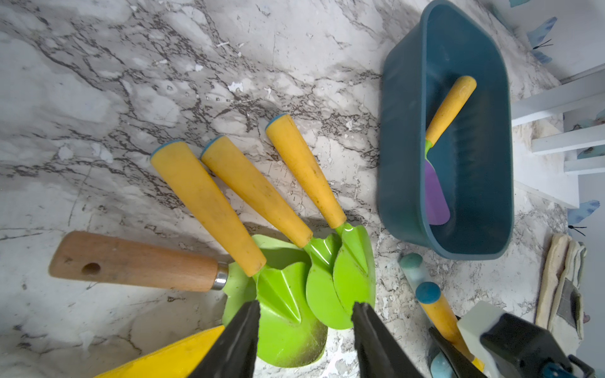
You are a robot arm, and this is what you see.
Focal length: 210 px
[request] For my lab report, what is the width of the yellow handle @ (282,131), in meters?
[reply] That'd be about 0.021 meters.
